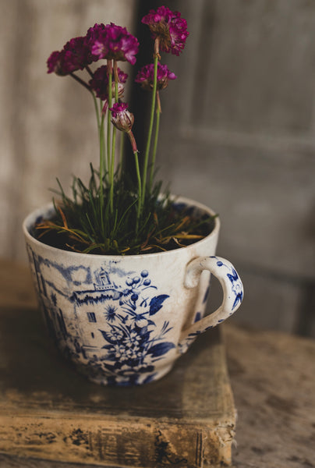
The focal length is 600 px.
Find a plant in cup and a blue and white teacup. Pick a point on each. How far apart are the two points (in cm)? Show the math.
Plant in cup: pixel (110, 184), depth ~ 30.3 cm
Blue and white teacup: pixel (129, 303), depth ~ 28.8 cm
Gap across the image ~ 6.0 cm
Depth gap = 30.3 - 28.8 = 1.5 cm
Straight-line distance = sqrt(gap across the image**2 + depth gap**2) = sqrt(6.0**2 + 1.5**2) = 6.2 cm
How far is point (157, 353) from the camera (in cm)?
31.1
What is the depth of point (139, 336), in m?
0.299
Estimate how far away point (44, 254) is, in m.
0.294
